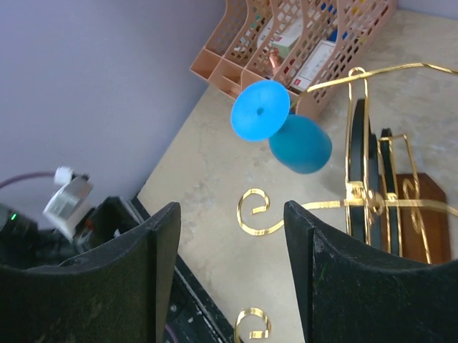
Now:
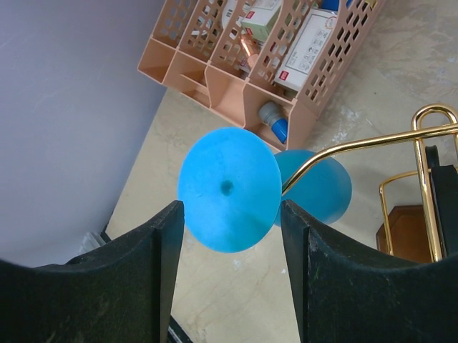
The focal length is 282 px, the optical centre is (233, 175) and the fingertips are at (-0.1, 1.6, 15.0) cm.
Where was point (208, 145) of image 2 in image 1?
[251, 91]
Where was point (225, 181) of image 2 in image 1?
[259, 108]
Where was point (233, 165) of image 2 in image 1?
[266, 100]
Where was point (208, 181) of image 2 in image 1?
[249, 109]
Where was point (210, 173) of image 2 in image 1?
[250, 104]
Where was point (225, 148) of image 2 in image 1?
[262, 91]
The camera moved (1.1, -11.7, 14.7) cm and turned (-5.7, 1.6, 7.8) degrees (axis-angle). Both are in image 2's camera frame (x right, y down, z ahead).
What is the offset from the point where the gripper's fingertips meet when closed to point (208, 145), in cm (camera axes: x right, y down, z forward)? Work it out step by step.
Match in image 1: (251, 91)
Lens distortion: small
Without the rotation = (251, 91) rotated by (5.7, -1.6, -7.8) degrees = (230, 58)
Parallax in y = 58 − 145 = -87 px
Pixels from centre = 58 − 175 = -117 px
Depth = (focal length × move down − pixels from centre × move ahead) / parallax = (282 × (-11.7) − (-117) × 14.7) / (-87) = (-3299.4 − (-1719.9)) / (-87) = -1579.5 / (-87) = 18.2 cm
Right of the camera = (x − centre x) × depth / focal length = (208 − 233) × 18.2 / 282 = -1.6 cm
Down from the camera = (y − centre y) × depth / focal length = (145 − 175) × 18.2 / 282 = -1.9 cm
From the fingertips = (right, down, depth) − fingertips = (-1.6, -1.9, 18.2) − (-0.1, 1.6, 15.0) = (-1.5, -3.5, 3.2) cm
Between the fingers? no
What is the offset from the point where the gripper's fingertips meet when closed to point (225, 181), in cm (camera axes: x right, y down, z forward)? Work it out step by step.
Match in image 1: (259, 108)
Lens distortion: small
Without the rotation = (259, 108) rotated by (5.7, -1.6, -7.8) degrees = (240, 75)
Parallax in y = 75 − 181 = -106 px
Pixels from centre = 75 − 175 = -100 px
Depth = (focal length × move down − pixels from centre × move ahead) / parallax = (282 × (-11.7) − (-100) × 14.7) / (-106) = (-3299.4 − (-1470)) / (-106) = -1829.4 / (-106) = 17.3 cm
Right of the camera = (x − centre x) × depth / focal length = (225 − 233) × 17.3 / 282 = -0.5 cm
Down from the camera = (y − centre y) × depth / focal length = (181 − 175) × 17.3 / 282 = 0.4 cm
From the fingertips = (right, down, depth) − fingertips = (-0.5, 0.4, 17.3) − (-0.1, 1.6, 15.0) = (-0.4, -1.2, 2.3) cm
Between the fingers? no
